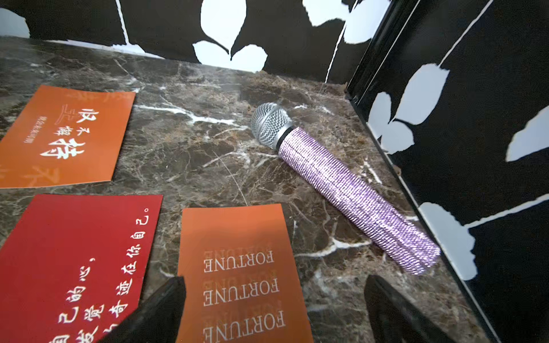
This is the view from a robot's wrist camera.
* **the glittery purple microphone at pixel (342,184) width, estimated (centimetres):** 4.1
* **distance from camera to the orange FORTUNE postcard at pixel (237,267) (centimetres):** 16.9
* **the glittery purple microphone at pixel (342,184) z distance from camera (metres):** 0.212
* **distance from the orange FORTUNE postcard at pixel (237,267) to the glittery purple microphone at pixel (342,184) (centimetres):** 13.4
